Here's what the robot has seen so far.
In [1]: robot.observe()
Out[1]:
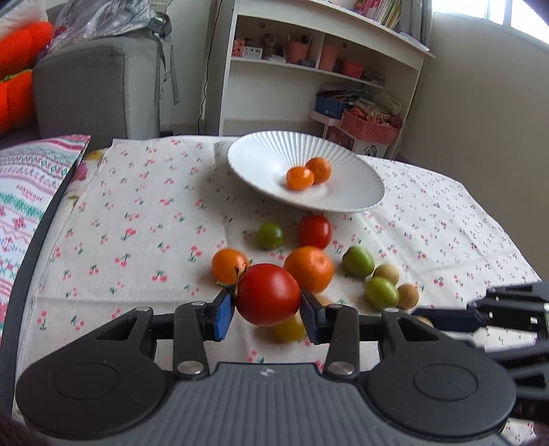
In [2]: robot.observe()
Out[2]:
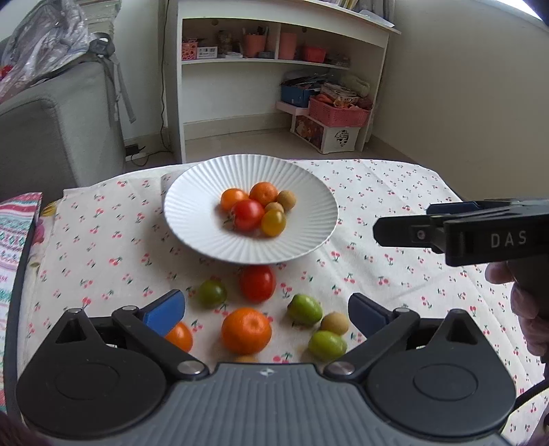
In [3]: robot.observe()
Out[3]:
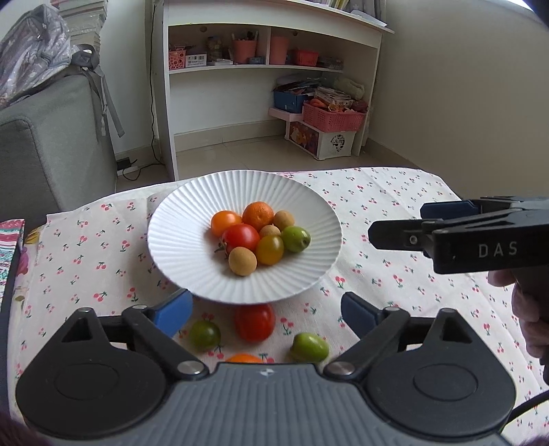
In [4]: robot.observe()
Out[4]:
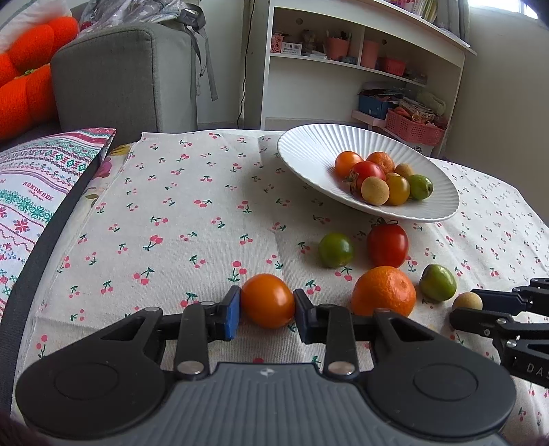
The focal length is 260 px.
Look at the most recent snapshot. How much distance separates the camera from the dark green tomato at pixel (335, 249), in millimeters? Roughly 182 mm.
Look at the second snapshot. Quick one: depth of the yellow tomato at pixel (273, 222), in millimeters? 287 mm.
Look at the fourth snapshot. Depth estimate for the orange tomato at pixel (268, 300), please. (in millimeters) About 132 mm from the camera.
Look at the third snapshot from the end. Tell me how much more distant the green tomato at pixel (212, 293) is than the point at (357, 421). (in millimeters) Something like 192 mm.
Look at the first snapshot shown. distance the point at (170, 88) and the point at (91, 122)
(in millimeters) Looks like 857 mm.
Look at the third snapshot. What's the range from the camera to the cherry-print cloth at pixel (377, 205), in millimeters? Close to 389 mm.
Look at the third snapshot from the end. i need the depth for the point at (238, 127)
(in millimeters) I'd estimate 1334 mm.
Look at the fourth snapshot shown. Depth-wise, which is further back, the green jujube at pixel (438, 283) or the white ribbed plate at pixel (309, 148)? The white ribbed plate, by depth.
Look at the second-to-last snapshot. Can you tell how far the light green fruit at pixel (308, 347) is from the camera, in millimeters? It's roughly 193 mm from the lens.
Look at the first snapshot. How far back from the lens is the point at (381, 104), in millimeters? Depth: 1160 mm.
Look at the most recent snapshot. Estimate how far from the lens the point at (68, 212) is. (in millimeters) About 208 mm.
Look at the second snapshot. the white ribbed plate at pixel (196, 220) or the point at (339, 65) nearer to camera The white ribbed plate at pixel (196, 220) is closer to the camera.
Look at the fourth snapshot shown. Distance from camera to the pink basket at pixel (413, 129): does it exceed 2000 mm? no
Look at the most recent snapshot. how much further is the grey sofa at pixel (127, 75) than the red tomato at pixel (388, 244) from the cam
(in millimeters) The grey sofa at pixel (127, 75) is 90 mm farther back.
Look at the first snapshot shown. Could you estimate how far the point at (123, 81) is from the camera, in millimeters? It's about 302 mm away.
